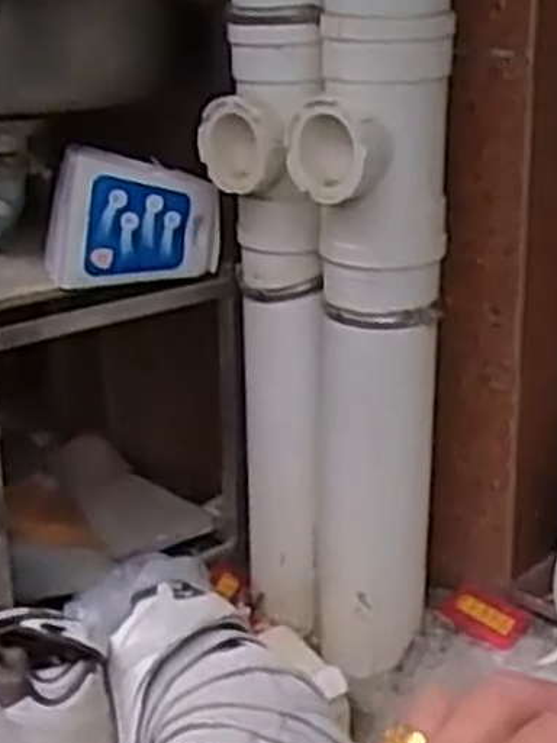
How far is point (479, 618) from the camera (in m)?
1.153
